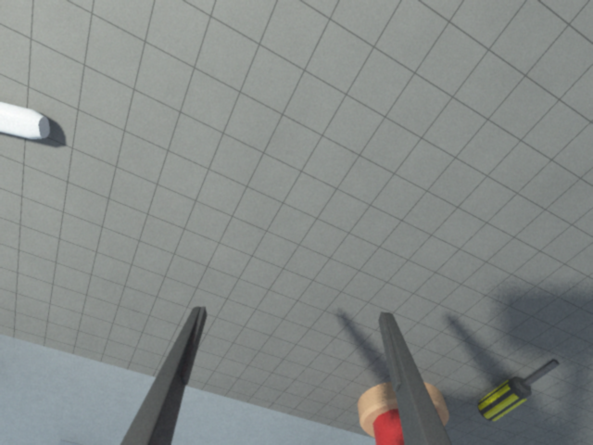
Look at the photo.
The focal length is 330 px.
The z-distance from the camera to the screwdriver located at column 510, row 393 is 12 inches.
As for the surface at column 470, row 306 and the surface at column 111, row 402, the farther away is the surface at column 111, row 402.
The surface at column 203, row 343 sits 12 inches from the camera.
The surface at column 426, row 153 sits 8 inches from the camera.
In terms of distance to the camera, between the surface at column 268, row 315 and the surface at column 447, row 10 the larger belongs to the surface at column 268, row 315.
